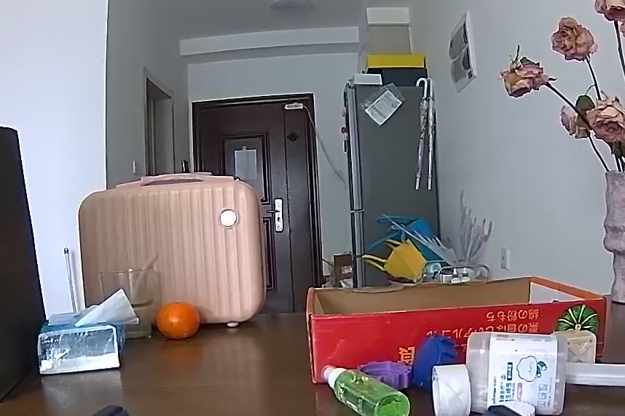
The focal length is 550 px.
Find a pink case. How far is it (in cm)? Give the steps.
Position in the image: (173, 246)
Edge pixels: (79, 250), (266, 250)
Apparent size = 266 - 79 = 187 px
Actual size ~ 31.2 cm
Distance = focal length * actual size / apparent size = 550 * 31.2 / 187 = 91.8 cm
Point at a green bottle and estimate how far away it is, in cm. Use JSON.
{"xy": [369, 396], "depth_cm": 42.5}
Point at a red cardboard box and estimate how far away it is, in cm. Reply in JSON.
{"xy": [457, 318], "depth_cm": 53.6}
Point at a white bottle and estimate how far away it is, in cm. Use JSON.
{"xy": [515, 384], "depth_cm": 40.9}
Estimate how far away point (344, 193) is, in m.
5.103
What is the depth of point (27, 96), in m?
2.887
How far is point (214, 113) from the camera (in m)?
5.126
